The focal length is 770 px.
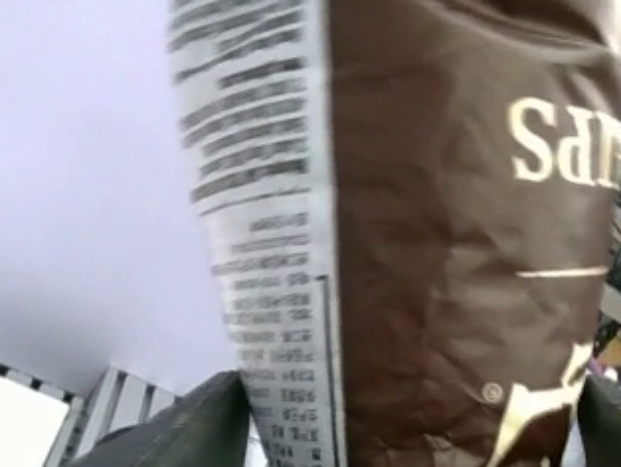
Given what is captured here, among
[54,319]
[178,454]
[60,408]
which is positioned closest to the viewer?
[178,454]

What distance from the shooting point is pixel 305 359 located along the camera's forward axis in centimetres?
12.0

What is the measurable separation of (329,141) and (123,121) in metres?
0.615

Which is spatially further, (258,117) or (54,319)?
(54,319)

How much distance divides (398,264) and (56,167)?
645 mm

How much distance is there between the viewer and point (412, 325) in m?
0.112

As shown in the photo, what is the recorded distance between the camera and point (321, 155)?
0.112 meters

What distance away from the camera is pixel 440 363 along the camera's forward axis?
113 mm

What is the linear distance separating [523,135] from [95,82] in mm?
623

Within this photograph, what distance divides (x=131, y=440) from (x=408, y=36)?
0.068 meters

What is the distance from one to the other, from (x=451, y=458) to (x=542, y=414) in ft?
0.056

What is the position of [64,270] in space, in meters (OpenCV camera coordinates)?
(-0.221, 0.035, 0.743)

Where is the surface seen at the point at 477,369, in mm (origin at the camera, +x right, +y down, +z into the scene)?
(25, 21, 114)

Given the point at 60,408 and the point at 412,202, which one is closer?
the point at 412,202

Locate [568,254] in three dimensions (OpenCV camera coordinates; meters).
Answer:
(0.040, 0.003, 0.117)

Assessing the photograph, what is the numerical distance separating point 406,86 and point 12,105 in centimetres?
64.3

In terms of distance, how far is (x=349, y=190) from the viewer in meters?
0.112

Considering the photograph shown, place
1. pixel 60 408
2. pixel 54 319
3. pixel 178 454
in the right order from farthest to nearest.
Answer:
pixel 54 319 > pixel 60 408 > pixel 178 454

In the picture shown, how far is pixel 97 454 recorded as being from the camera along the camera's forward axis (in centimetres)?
10.6

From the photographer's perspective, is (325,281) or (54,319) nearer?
(325,281)

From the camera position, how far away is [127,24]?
67.4 cm

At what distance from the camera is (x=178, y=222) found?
73.5cm

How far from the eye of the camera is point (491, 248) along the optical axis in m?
0.111
